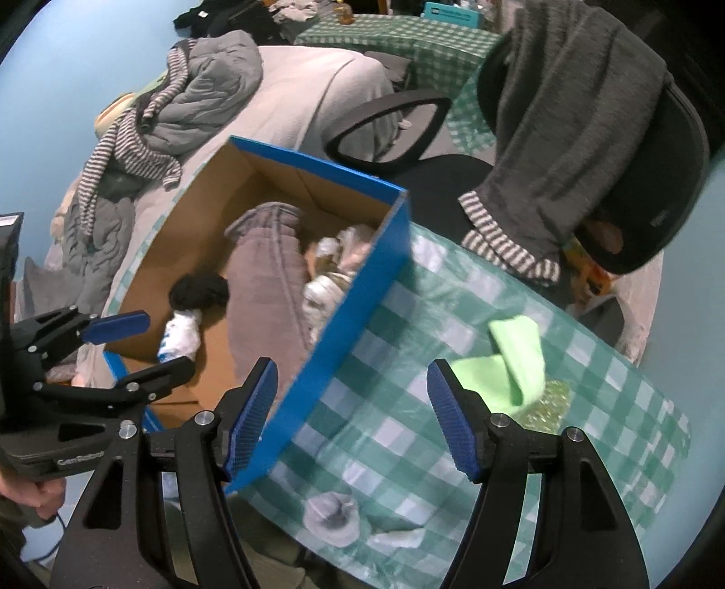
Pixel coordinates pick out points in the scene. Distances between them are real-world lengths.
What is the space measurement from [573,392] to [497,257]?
31.7cm

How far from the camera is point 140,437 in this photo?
0.197 feet

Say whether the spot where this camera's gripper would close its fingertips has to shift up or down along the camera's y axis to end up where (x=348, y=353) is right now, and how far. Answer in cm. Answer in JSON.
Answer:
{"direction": "down", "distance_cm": 2.5}

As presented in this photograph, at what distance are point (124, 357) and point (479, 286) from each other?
43.0 centimetres

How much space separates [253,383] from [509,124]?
1.875ft

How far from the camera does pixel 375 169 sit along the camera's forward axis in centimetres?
58.9

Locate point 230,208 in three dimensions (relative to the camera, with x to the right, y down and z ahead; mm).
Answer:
(-155, -110, 326)

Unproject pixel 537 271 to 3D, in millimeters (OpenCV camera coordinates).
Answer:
(346, -41, 436)

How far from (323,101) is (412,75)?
2.205ft

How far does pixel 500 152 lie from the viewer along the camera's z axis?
46.0 cm

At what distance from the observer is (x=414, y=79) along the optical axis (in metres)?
1.101

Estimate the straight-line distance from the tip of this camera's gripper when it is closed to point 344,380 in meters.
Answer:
0.157

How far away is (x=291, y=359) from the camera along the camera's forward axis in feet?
0.871

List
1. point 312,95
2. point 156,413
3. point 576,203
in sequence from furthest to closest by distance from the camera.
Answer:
point 312,95 → point 576,203 → point 156,413

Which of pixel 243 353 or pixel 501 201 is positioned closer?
pixel 243 353

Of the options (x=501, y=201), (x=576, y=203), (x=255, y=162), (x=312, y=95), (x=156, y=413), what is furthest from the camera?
(x=312, y=95)

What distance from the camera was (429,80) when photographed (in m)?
1.075

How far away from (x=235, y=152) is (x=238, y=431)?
31.5 cm

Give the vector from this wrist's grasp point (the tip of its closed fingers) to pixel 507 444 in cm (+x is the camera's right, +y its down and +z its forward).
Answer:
(4.3, 0.6, -6.7)

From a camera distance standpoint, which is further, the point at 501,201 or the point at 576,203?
the point at 501,201

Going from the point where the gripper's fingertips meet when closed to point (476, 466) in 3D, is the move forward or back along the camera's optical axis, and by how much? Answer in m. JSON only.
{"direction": "back", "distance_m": 0.069}

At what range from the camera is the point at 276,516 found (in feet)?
0.809

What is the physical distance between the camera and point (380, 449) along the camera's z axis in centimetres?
25.0

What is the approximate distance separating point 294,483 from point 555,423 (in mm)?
287

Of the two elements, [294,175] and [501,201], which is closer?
[294,175]

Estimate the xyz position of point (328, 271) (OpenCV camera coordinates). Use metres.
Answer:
(-0.021, -0.020, 0.261)

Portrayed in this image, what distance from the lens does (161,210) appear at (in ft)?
2.658
